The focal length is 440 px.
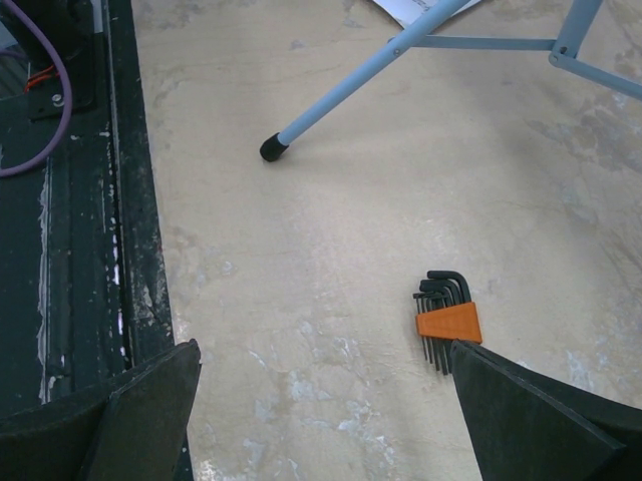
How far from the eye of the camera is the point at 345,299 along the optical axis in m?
0.35

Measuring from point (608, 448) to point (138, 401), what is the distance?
3.59 inches

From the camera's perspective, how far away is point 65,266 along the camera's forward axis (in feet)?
1.26

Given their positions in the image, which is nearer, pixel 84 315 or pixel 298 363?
pixel 298 363

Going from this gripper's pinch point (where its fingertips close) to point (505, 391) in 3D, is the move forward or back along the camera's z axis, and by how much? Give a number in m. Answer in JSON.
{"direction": "back", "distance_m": 0.045}

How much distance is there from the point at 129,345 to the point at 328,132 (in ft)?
0.87

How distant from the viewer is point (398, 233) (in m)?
0.38

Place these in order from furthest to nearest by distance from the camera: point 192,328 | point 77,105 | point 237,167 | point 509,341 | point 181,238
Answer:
point 77,105 > point 237,167 > point 181,238 > point 192,328 > point 509,341

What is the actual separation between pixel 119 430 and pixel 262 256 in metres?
0.29

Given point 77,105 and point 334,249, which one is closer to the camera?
point 334,249

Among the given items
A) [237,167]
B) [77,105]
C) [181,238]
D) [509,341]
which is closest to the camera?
[509,341]

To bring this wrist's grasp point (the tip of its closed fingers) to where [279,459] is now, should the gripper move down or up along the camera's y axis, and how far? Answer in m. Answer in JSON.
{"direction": "down", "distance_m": 0.116}

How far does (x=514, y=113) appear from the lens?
0.42 meters

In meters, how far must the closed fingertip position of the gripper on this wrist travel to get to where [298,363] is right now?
0.20

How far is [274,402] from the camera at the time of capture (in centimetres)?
32.1

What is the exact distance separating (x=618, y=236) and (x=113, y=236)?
0.44 metres

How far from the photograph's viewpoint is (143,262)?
0.39 m

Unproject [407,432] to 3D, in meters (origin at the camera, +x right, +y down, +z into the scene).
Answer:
(0.061, 0.135, 0.302)

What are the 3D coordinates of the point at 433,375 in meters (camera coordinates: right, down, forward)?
(0.084, 0.100, 0.319)

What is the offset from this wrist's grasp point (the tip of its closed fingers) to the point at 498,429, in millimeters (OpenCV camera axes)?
(42, 9, -41)

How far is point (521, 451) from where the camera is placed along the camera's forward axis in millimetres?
93

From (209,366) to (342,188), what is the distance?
0.19 meters

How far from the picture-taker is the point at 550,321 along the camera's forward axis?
32.8 centimetres

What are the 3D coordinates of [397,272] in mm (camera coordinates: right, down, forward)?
(64, 26, 360)

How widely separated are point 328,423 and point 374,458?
0.129 ft

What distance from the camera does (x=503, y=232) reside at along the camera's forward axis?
0.37 m

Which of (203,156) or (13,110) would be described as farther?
(13,110)
